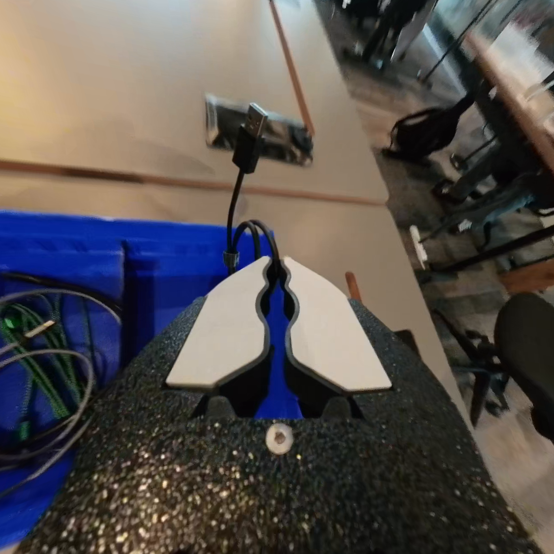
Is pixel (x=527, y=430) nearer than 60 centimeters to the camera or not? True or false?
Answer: false
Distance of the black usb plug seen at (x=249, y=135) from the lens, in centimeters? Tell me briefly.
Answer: The black usb plug seen at (x=249, y=135) sits 14.2 centimeters from the camera.
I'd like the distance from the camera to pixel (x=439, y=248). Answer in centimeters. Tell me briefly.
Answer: The camera sees pixel (x=439, y=248) at a depth of 175.1 centimeters.
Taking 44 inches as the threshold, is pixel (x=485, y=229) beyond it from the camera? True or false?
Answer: true
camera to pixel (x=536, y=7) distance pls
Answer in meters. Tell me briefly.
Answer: Pixel (x=536, y=7) appears at a camera distance of 2.679 meters.
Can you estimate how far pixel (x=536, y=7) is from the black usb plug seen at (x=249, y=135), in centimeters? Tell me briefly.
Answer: The estimated distance from pixel (x=536, y=7) to the black usb plug seen at (x=249, y=135) is 495.9 centimeters.
